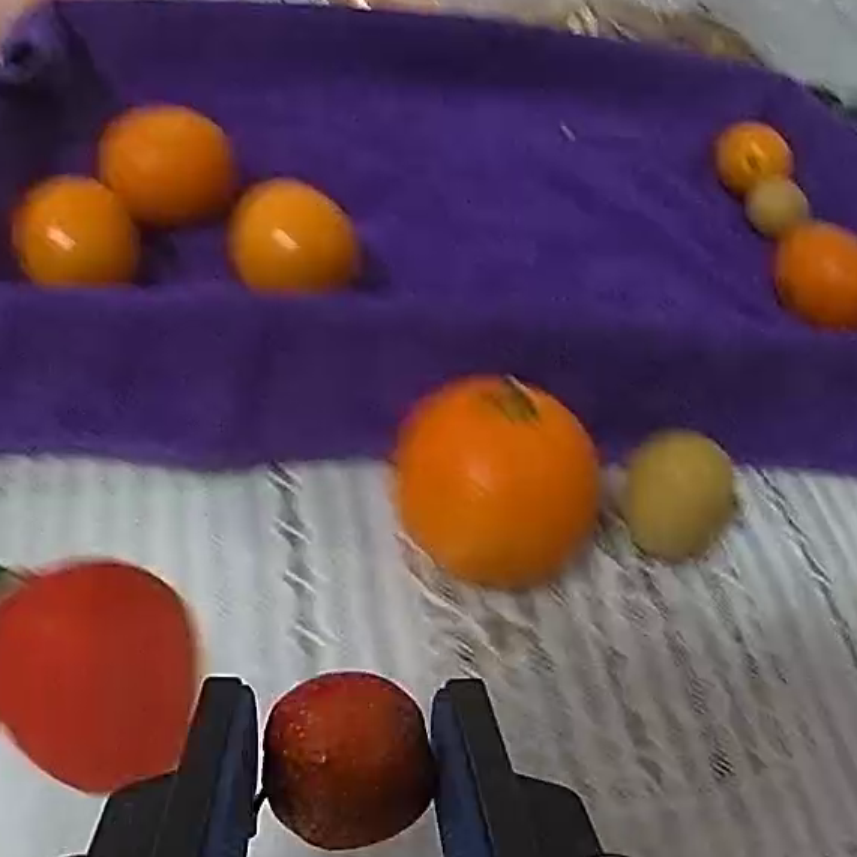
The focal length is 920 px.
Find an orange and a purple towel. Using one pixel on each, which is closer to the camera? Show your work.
Orange: pixel (493, 463), depth ≈ 17.3 cm
Purple towel: pixel (551, 231), depth ≈ 28.6 cm
Comparison: 17.3 < 28.6
Answer: orange
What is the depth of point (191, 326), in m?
0.188
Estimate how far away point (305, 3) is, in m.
0.330
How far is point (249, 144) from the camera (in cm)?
30.4
